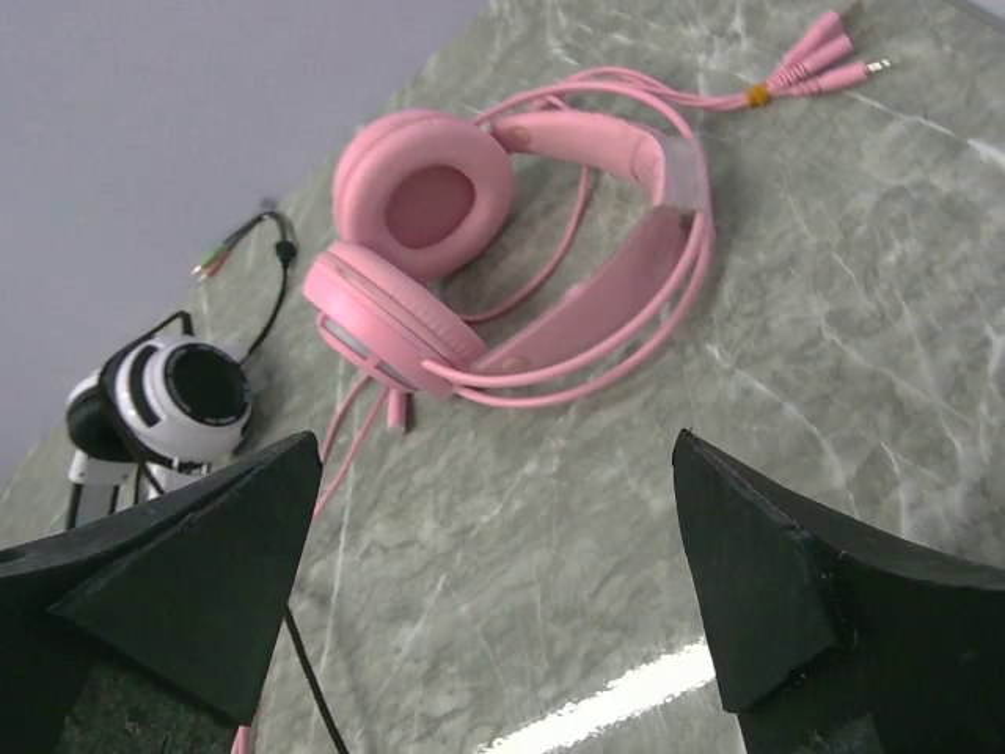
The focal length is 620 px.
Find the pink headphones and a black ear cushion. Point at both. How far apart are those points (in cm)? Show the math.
Pink headphones: at (424, 181), depth ≈ 34.8 cm
Black ear cushion: at (91, 432), depth ≈ 45.4 cm
Gap in the image plane ≈ 30.4 cm
Depth gap = 45.4 - 34.8 = 10.6 cm
Distance = sqrt(gap in the image plane^2 + depth gap^2) = sqrt(30.4^2 + 10.6^2) = 32.2 cm
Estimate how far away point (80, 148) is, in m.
0.53
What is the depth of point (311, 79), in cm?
54.2
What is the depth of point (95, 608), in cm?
7.2
